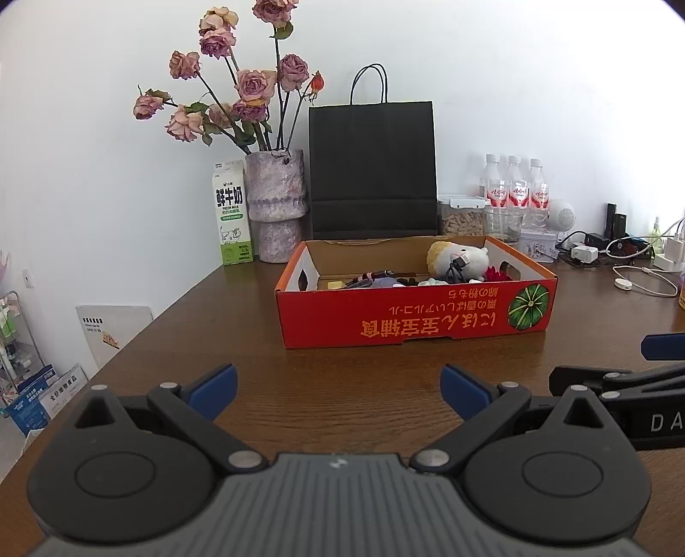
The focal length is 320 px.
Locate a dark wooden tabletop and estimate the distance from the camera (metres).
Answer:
[343, 386], 0.291 metres

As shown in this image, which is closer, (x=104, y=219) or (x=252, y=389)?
(x=252, y=389)

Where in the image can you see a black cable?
(456, 270)

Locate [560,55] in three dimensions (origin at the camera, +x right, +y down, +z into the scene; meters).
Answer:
(0.592, -0.623, 0.529)

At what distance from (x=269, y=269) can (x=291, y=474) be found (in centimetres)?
61.5

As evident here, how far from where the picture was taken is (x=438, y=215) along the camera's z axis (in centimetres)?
63.1

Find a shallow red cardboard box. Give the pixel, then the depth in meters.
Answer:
(411,315), 0.333 meters

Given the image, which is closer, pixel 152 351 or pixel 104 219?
pixel 152 351

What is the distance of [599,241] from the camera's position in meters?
0.631

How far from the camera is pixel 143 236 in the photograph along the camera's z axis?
31.88 inches

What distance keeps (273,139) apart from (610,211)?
0.935 m

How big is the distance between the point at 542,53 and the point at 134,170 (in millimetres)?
1174

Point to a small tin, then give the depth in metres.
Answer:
[537, 244], 0.590 metres

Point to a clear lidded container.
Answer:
[463, 217]

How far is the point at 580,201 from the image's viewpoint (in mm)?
669

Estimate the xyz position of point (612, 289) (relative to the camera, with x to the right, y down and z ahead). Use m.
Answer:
(0.508, 0.004, 0.435)

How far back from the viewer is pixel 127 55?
1.993ft

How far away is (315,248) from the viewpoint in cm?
54.1

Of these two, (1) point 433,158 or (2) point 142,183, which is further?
(2) point 142,183

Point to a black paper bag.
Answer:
[371,172]

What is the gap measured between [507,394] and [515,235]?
575 millimetres

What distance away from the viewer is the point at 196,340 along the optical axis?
0.384m

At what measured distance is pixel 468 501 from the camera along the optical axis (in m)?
0.046
